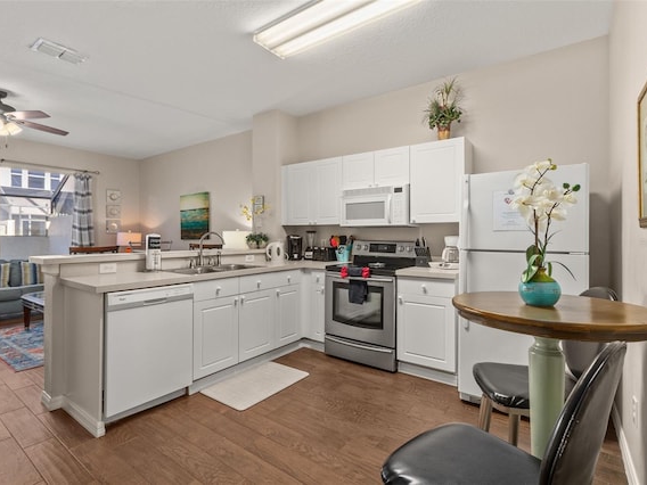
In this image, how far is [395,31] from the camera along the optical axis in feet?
9.14

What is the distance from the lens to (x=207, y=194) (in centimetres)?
608

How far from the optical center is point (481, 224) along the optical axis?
2.57 m

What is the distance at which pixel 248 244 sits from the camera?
446 centimetres

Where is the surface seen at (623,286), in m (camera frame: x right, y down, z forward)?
(1.86, 0.27, 2.20)

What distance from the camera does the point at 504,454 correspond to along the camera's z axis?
1080 mm

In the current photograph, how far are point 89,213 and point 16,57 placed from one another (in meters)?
3.89

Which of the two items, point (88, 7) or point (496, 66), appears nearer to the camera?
point (88, 7)

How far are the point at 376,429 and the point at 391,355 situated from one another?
965 millimetres

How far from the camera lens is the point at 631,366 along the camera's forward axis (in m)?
1.83

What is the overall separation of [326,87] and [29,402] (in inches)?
153

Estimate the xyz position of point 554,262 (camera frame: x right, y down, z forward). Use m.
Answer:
(1.56, 0.13, 2.38)

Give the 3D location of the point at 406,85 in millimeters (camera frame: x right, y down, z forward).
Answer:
(897, -1705, 3798)

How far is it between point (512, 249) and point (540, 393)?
4.34ft

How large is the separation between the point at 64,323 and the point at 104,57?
239 cm

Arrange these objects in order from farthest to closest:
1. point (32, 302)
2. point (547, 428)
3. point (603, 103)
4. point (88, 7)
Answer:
point (32, 302)
point (603, 103)
point (88, 7)
point (547, 428)

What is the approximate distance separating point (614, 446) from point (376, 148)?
3246 millimetres

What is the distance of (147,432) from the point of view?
2.19 meters

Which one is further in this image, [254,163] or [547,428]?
[254,163]

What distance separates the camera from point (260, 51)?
3081 mm

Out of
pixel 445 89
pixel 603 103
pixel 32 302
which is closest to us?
pixel 603 103

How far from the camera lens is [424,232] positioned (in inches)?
147

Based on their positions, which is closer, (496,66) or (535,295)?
(535,295)
